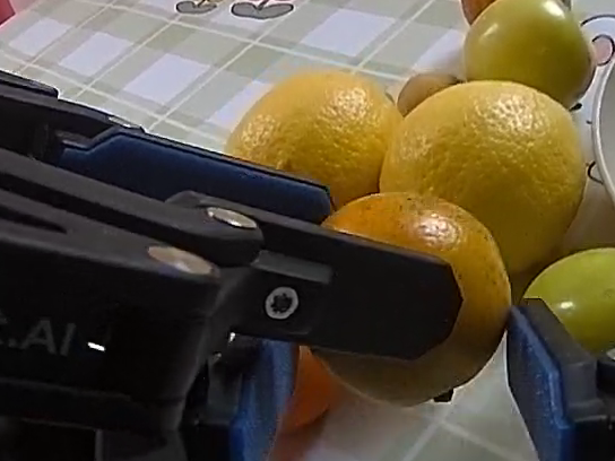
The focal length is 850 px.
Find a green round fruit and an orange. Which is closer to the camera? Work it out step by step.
Green round fruit: at (530, 41), depth: about 27.5 cm
Orange: at (399, 219), depth: about 14.3 cm
Compare the depths: 14.3 < 27.5
Closer to the camera: orange
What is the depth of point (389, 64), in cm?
35.2
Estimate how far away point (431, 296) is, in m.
0.117
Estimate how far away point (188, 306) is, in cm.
7.7
